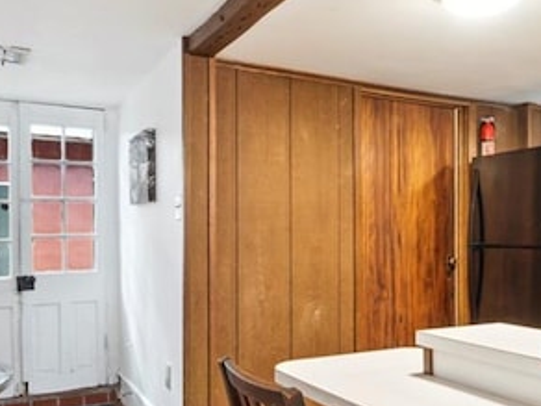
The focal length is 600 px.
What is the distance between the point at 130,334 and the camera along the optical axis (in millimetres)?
4182

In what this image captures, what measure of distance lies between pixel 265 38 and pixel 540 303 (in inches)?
81.8

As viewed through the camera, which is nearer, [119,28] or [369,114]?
[119,28]

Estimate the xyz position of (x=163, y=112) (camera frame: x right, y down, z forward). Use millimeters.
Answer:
(-570, -489, 3418)

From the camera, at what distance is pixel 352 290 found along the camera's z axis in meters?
3.54

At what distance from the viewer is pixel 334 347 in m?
3.47

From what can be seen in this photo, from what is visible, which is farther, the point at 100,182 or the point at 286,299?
the point at 100,182

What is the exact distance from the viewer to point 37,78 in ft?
12.6

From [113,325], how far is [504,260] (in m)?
2.84

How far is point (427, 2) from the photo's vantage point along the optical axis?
2.43m

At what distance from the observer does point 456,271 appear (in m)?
3.88

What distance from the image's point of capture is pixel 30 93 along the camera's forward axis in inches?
167

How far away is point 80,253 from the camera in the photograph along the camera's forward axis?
4.56 m

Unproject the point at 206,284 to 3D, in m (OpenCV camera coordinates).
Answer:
(-0.31, 0.42, 3.06)

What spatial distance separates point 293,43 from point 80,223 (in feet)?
7.74

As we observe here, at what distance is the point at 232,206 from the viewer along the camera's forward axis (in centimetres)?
324

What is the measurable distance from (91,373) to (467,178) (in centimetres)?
303

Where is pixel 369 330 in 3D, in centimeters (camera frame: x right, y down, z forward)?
(61, 78, 359)

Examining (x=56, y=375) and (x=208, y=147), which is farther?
(x=56, y=375)

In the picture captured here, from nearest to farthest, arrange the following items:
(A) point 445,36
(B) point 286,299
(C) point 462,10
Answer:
(C) point 462,10
(A) point 445,36
(B) point 286,299

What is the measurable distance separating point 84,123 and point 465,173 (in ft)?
9.08

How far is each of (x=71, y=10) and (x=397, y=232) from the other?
85.4 inches

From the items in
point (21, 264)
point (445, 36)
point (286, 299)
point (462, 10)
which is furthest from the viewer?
point (21, 264)
